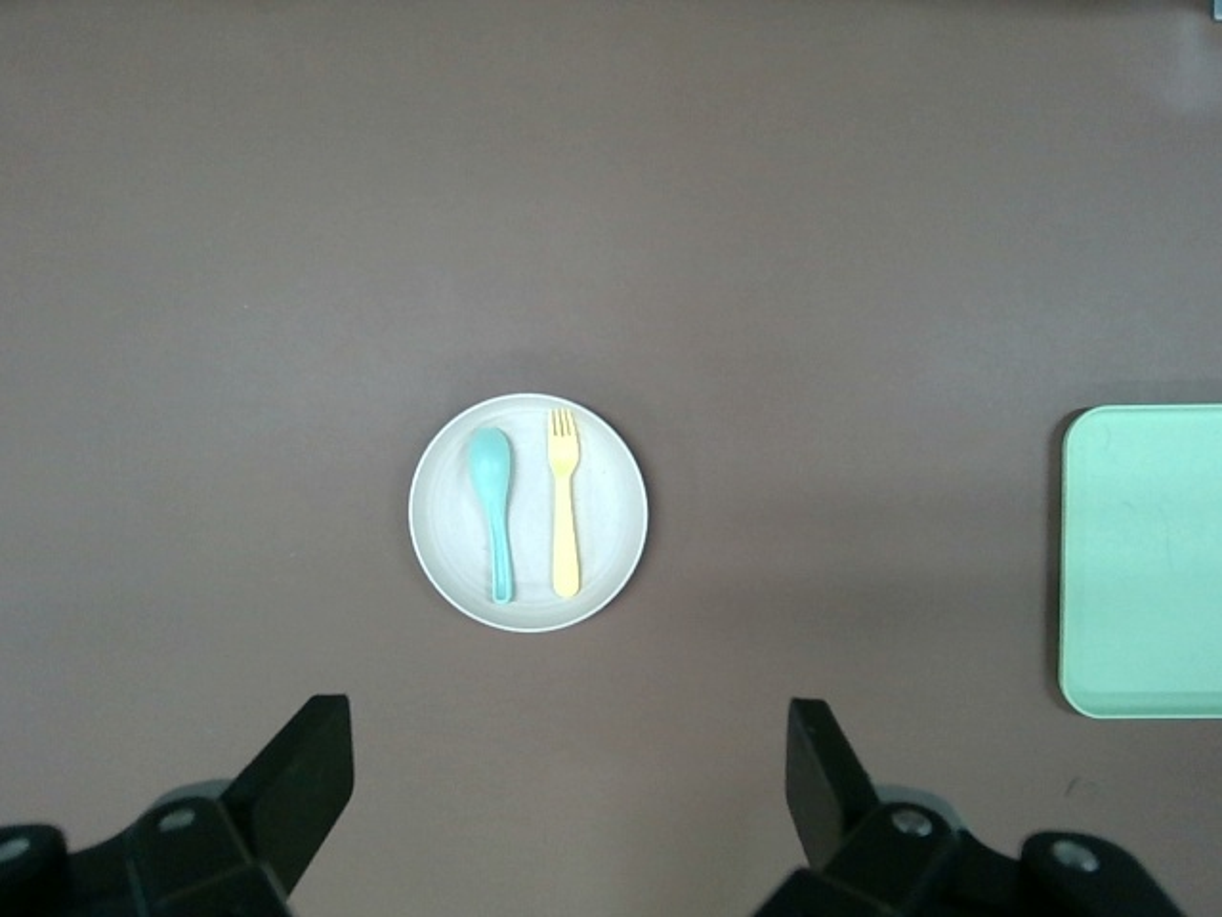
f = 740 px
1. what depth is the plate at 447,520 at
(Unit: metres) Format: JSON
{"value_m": 0.64}
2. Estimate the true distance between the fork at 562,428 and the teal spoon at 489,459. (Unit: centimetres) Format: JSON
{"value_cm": 7}
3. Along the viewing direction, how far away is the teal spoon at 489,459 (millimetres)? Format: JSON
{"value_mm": 619}
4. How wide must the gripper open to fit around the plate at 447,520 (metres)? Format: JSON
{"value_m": 0.20}
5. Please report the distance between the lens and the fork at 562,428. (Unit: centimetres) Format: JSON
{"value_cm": 62}
